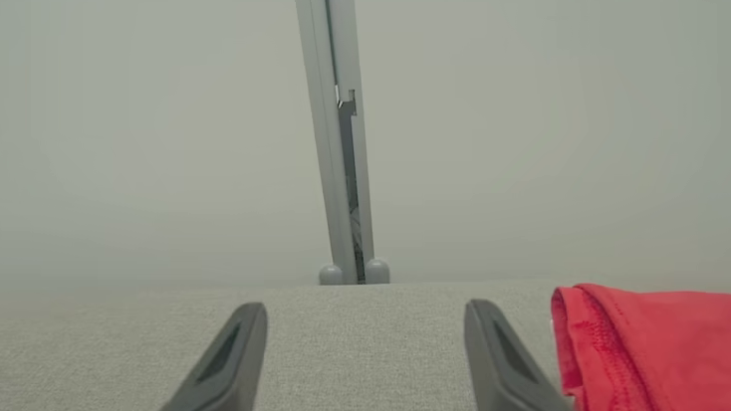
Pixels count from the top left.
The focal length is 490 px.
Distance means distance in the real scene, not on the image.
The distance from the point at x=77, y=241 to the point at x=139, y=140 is 0.22 m.
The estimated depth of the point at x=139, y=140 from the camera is 0.74 m.
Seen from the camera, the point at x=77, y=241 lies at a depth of 0.80 m.
